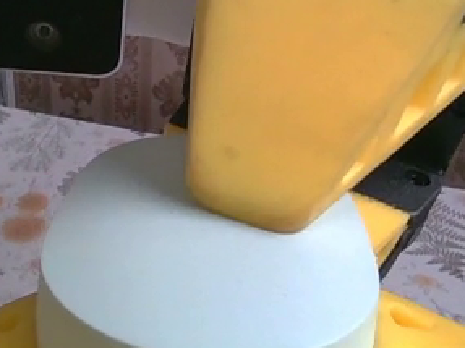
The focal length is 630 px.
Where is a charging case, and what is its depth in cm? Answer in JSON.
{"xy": [206, 340], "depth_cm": 5.8}
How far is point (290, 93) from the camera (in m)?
0.073
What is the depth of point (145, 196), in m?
0.076
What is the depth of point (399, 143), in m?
0.083
